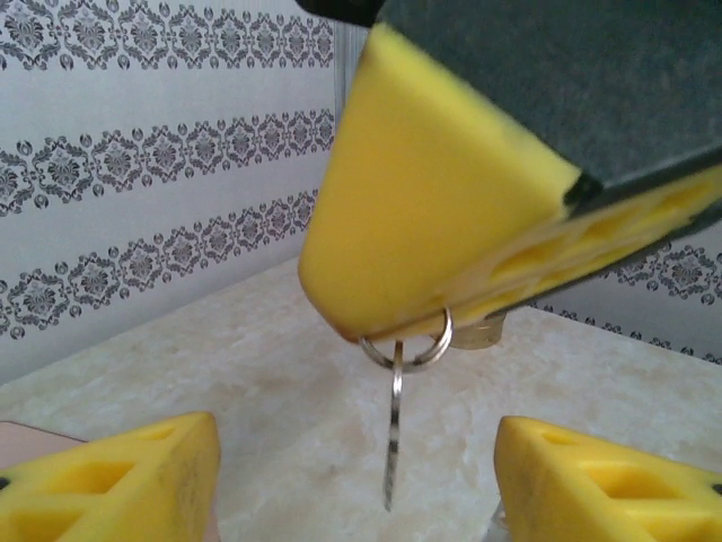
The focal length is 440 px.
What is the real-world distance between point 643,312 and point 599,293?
0.194 feet

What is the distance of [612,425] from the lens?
16.45 inches

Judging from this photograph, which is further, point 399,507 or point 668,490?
point 399,507

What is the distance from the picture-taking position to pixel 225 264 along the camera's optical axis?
68.2cm

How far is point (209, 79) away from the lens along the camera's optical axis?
0.591 metres

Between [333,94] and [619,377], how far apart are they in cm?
62.3

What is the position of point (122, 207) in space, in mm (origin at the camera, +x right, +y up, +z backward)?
(-288, 79, -540)

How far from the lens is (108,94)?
1.635 feet

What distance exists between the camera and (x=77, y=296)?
1.708ft

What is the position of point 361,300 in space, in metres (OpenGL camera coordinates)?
(0.001, -0.004, -0.061)

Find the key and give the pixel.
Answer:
(394, 440)

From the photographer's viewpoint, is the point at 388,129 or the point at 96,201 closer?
the point at 388,129

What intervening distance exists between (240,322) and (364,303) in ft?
1.796

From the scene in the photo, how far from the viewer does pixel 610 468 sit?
7.1 centimetres

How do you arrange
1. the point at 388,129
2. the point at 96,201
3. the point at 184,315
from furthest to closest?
the point at 184,315 > the point at 96,201 > the point at 388,129

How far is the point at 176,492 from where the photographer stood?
0.072 meters

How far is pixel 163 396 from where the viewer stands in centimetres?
45.0

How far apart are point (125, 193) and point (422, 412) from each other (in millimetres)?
433
